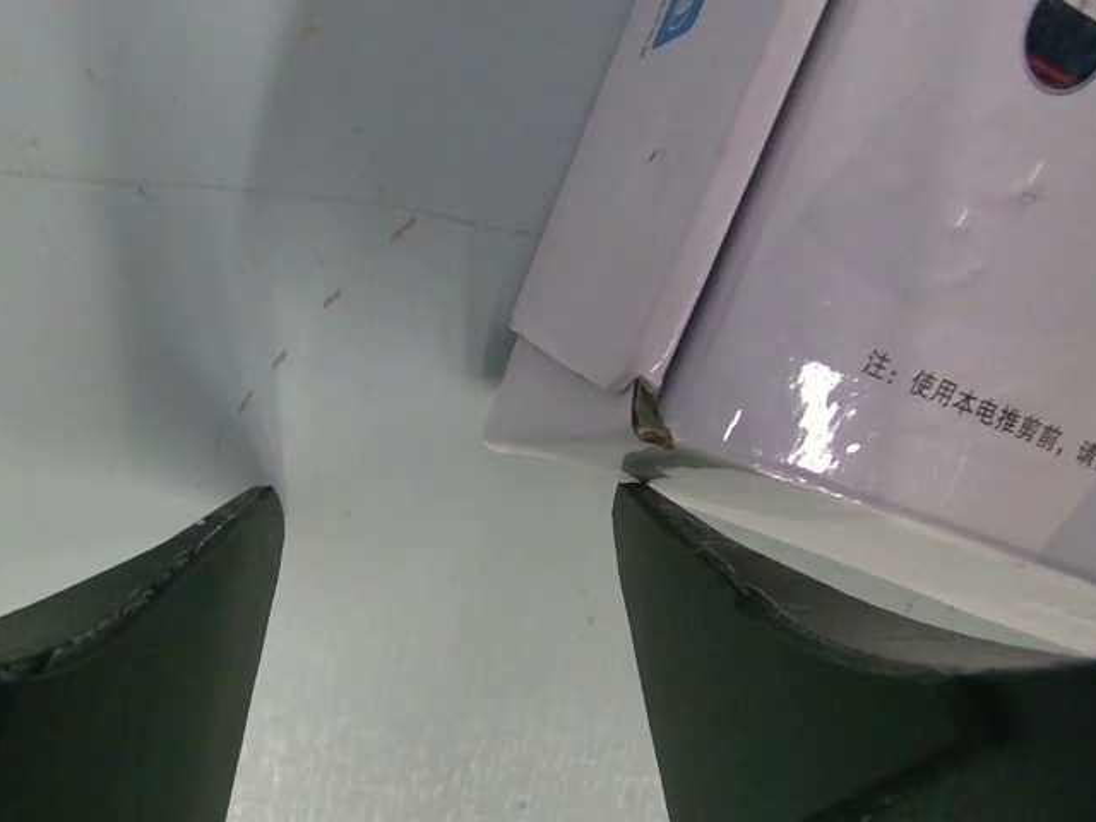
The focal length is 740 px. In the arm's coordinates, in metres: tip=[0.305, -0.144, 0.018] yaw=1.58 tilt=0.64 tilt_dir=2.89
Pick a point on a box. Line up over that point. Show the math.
Box: at (920, 257)
Where the gripper would land: (435, 487)
Error right in the picture ≈ 0.060 m
Error up in the picture ≈ 0.050 m
Picture right, in the arm's axes = (cos(yaw), sin(yaw)) = (cos(1.58), sin(1.58)) = (-0.009, 1.000)
Picture up, in the arm's axes = (-sin(yaw), cos(yaw)) = (-1.000, -0.009)
Move = error right × picture right + error up × picture up = 0.060 × (-0.009, 1.000) + 0.050 × (-1.000, -0.009) = (-0.051, 0.060) m
New position = tip + move = (0.305, -0.144) + (-0.051, 0.060) = (0.254, -0.084) m
Distance to move = √((-0.051)² + 0.060²) = 0.079 m
Lined up already (within 0.02 m)? 0.079 ≥ 0.02, so no
